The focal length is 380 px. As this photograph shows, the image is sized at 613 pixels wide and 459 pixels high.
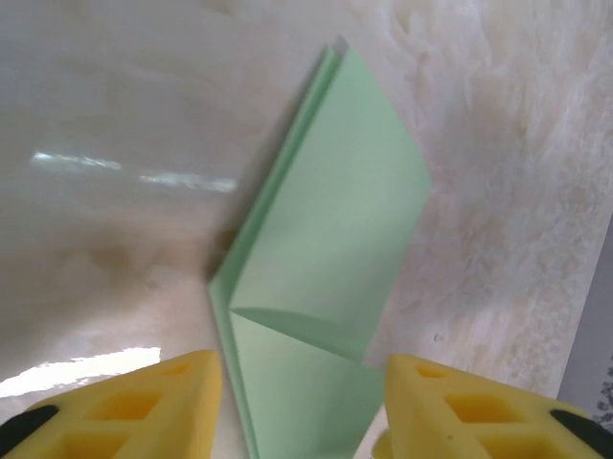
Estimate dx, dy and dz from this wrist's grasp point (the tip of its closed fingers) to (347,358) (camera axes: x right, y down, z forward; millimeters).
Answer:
(22, 26, 88)

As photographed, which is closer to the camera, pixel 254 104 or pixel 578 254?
pixel 254 104

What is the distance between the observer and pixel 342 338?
0.582 ft

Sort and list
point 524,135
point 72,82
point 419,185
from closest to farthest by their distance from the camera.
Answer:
point 72,82 < point 419,185 < point 524,135

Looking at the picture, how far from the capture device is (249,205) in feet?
0.417

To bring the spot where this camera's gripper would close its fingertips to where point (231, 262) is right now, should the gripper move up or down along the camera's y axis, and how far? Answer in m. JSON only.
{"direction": "up", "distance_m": 0.024}

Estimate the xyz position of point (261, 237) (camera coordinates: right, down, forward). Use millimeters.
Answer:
(-14, 2, 133)

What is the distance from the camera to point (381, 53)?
15.1 cm

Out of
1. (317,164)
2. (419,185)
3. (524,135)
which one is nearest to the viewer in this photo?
(317,164)

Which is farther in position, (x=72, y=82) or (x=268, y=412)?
(x=268, y=412)

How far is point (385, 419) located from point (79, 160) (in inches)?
8.35

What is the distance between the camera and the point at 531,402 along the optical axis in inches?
2.59

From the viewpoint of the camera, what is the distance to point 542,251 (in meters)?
0.350

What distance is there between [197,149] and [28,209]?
0.045m

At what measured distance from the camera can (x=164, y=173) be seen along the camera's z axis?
10.6 cm

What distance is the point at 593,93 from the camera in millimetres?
341

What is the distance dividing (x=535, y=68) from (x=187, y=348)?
276 millimetres

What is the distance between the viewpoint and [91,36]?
0.087 metres

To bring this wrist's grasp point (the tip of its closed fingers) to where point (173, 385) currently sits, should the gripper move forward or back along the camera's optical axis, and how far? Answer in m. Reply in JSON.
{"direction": "back", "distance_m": 0.022}

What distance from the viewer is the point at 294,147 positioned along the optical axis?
0.134 metres

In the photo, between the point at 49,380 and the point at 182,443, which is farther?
the point at 49,380

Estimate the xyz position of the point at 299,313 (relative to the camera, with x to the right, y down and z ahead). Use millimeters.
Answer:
(0, 33, 154)

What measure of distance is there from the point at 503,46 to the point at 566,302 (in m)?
0.381

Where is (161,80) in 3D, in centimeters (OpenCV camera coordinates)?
(-3.7, -4.1, 10.0)

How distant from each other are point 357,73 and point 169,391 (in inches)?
5.02

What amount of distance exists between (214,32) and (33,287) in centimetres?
8.3

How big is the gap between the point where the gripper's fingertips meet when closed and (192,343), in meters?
0.048
